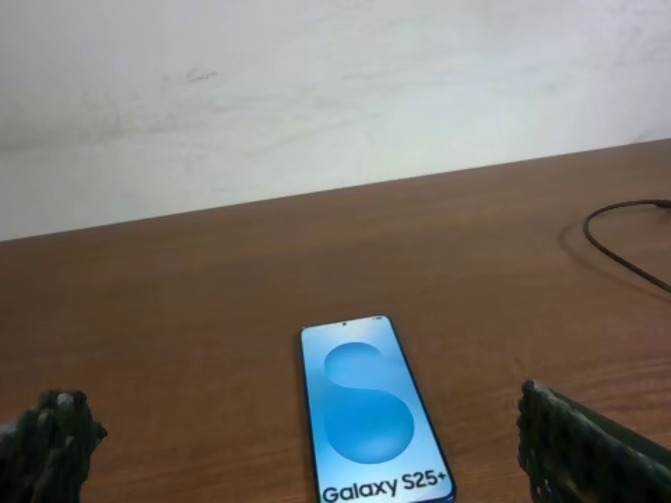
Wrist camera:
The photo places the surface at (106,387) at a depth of 35 centimeters.
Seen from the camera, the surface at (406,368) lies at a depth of 32 centimeters.
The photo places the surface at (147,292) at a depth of 46 centimeters.
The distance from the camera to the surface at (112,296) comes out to 45 centimeters.
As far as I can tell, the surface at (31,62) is 50 centimeters from the camera.
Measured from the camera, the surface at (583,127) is 66 centimeters away.
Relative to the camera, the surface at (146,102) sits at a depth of 55 centimeters.
